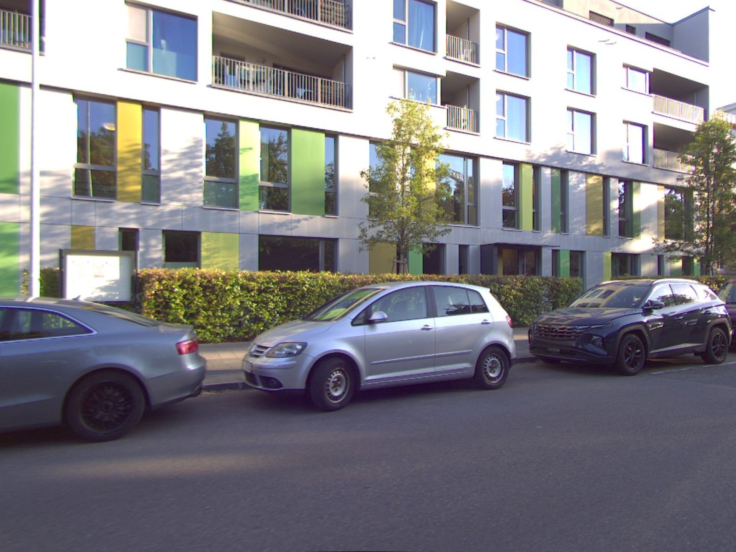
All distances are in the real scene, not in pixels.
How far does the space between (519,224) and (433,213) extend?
7.58 metres

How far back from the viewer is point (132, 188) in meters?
13.7

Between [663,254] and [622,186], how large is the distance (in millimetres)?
3997

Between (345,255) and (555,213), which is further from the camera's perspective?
(555,213)

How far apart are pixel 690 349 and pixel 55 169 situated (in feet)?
53.6

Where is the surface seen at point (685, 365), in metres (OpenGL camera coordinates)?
(5.83, -1.59, -8.36)

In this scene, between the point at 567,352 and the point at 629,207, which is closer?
the point at 567,352

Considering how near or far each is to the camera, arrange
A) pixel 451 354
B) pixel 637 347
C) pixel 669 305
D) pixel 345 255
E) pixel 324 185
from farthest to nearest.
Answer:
pixel 324 185, pixel 345 255, pixel 669 305, pixel 637 347, pixel 451 354

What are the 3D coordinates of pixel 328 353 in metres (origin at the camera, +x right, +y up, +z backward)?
(-0.50, -0.95, -5.72)

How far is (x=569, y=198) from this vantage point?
72.6 ft

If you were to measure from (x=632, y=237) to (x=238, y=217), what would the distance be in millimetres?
20552

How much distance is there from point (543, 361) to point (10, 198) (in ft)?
46.6

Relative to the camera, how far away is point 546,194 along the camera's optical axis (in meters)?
21.4

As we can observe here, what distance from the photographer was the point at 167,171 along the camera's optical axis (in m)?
14.2

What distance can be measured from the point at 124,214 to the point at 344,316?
10.8 m

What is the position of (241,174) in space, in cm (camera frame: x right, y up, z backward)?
(-424, 328, -1519)

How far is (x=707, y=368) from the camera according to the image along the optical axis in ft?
26.6

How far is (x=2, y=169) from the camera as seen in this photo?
1234 centimetres

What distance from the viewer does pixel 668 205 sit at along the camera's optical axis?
24.0m

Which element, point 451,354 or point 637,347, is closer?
point 451,354

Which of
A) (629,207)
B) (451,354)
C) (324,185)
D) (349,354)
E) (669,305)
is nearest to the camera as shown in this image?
(349,354)

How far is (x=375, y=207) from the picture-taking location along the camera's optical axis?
47.0ft

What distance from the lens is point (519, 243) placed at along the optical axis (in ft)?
68.0
